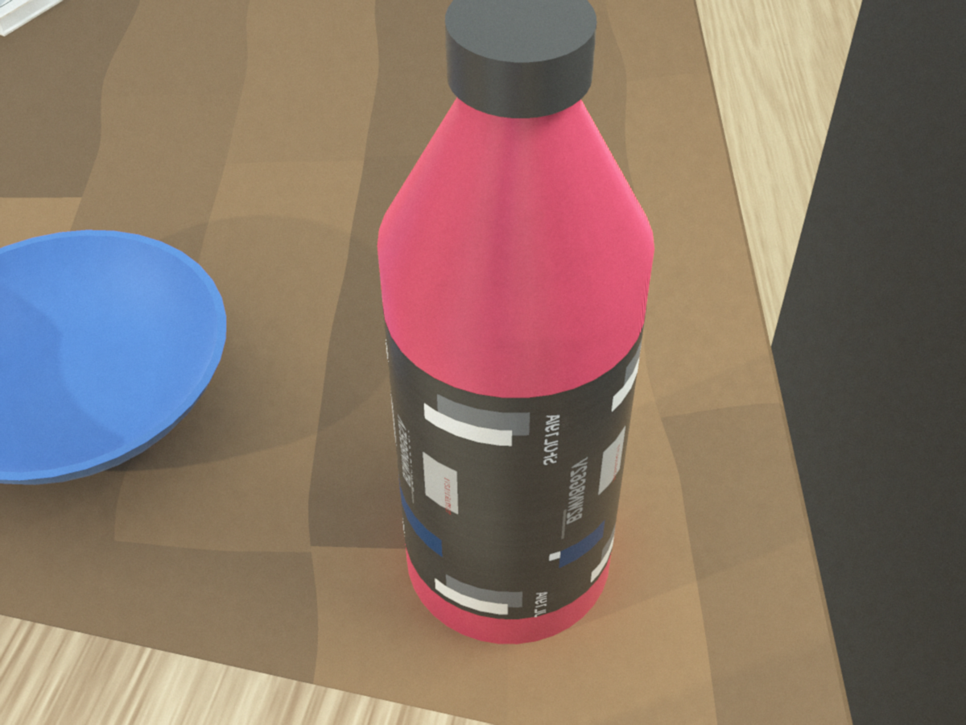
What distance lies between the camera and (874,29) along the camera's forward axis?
3.414ft

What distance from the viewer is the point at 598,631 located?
36.1 cm

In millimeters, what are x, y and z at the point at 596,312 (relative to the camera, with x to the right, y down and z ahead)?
(25, -11, 260)

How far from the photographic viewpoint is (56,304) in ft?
1.445

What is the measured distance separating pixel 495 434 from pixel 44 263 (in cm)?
23.3

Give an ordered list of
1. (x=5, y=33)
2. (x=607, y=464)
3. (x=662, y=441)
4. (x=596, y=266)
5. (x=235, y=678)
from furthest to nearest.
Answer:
1. (x=5, y=33)
2. (x=662, y=441)
3. (x=235, y=678)
4. (x=607, y=464)
5. (x=596, y=266)

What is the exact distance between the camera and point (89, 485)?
0.397 metres

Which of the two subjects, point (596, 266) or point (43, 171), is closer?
point (596, 266)

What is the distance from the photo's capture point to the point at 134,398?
1.369ft

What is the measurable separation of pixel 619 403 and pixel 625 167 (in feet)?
0.770

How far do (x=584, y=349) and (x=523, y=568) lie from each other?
86 mm

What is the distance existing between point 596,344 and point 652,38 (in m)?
0.346

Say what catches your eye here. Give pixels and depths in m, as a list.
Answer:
- bowl (99,350): 0.432 m

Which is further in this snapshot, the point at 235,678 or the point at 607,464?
the point at 235,678

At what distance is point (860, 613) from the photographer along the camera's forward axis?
1.084m

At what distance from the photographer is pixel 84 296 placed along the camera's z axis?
1.450 feet

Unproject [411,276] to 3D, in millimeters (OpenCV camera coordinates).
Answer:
(-16, -19, 263)

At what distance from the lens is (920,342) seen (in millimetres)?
932
